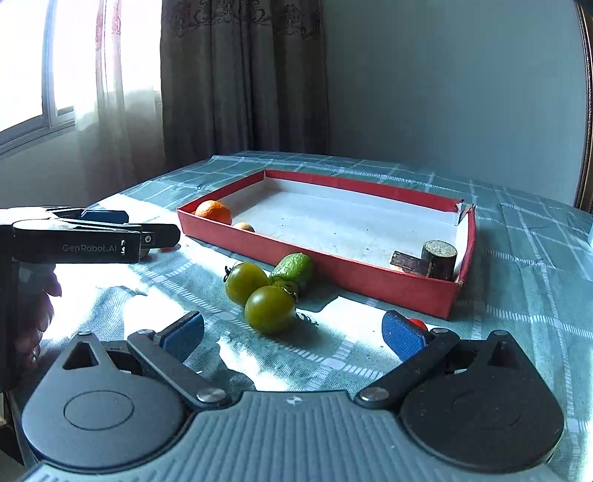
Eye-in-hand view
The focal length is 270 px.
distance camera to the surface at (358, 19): 37.4 in
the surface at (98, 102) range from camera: 26.6 in
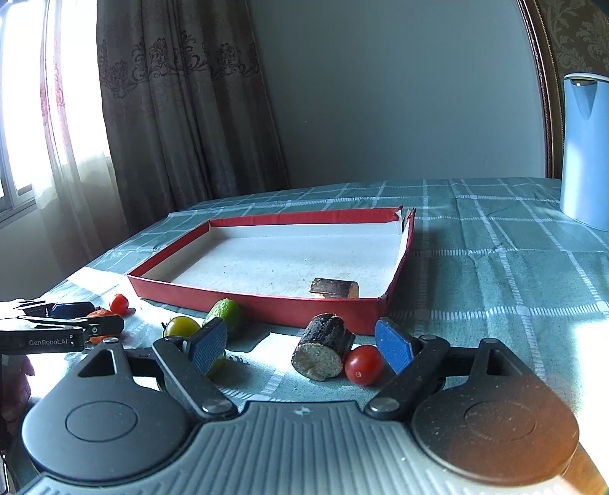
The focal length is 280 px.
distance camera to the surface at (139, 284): 12.0 in
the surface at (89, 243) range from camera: 30.8 in
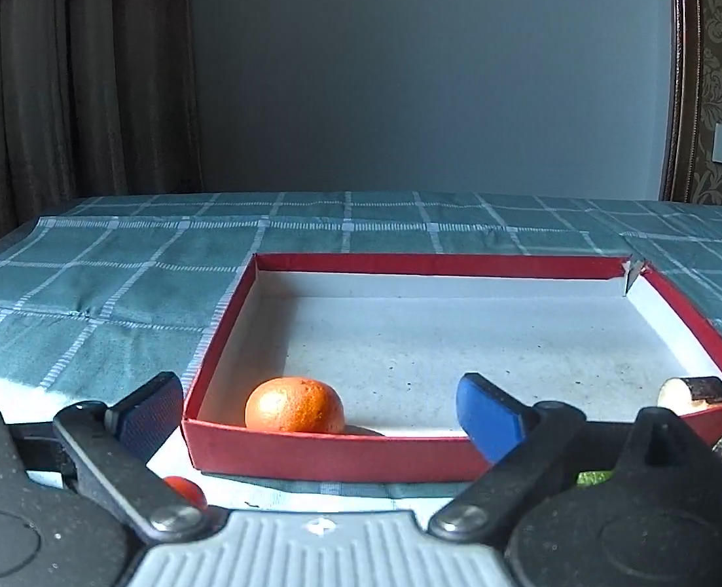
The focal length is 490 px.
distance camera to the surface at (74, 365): 10.7 in
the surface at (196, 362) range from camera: 11.3 in
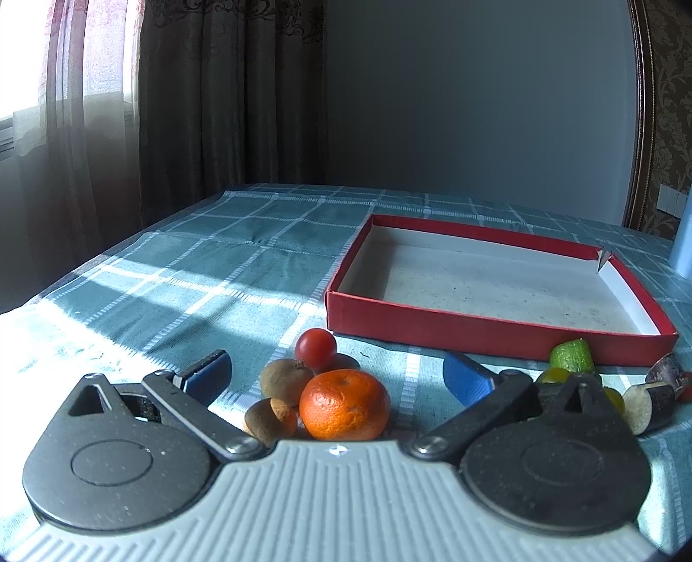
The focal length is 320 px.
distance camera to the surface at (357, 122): 47.4 in
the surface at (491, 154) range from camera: 39.9 in
